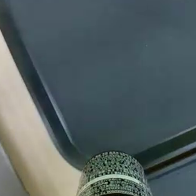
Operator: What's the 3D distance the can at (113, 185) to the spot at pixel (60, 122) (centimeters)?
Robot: Somewhere around 16.4 cm.
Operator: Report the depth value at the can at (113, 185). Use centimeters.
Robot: The camera is 13.4 cm from the can at (113, 185).
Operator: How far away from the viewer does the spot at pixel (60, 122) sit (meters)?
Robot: About 0.290 m from the camera.
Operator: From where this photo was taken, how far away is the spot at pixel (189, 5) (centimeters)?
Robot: Depth: 26.4 cm.
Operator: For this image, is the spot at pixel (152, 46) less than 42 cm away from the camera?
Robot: Yep.
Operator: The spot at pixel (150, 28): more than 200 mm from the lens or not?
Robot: Yep.
